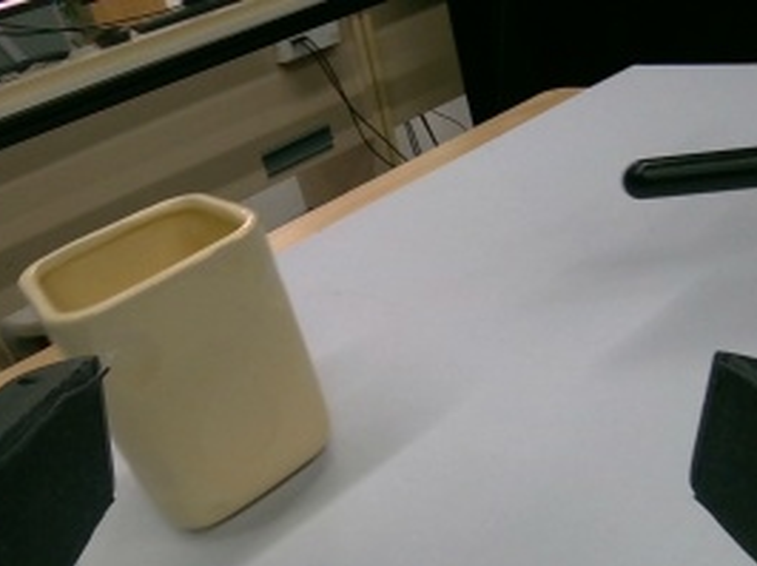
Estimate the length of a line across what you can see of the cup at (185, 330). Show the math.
Real span ≈ 12.9 cm
Edge pixels: (119, 221), (276, 482)
Span in pixels = sqrt((276 - 119)^2 + (482 - 221)^2) = 305 px
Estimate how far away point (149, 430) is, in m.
0.22
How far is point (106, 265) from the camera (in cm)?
26.4
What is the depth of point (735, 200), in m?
0.36
